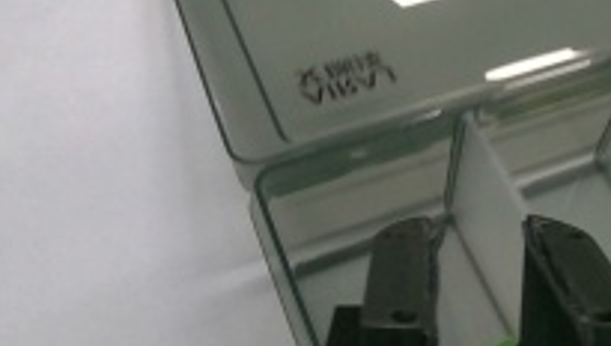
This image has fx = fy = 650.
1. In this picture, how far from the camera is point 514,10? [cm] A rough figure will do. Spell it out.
twenty-one centimetres
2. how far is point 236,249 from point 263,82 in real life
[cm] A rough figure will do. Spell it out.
five centimetres
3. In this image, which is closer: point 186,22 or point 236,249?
point 236,249
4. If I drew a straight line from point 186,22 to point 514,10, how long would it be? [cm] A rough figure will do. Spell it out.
ten centimetres
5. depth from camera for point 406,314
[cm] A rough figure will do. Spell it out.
eight centimetres
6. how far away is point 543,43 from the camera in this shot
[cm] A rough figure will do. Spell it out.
twenty centimetres
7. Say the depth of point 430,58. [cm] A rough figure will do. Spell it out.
twenty centimetres
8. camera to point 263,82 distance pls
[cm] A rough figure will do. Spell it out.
nineteen centimetres
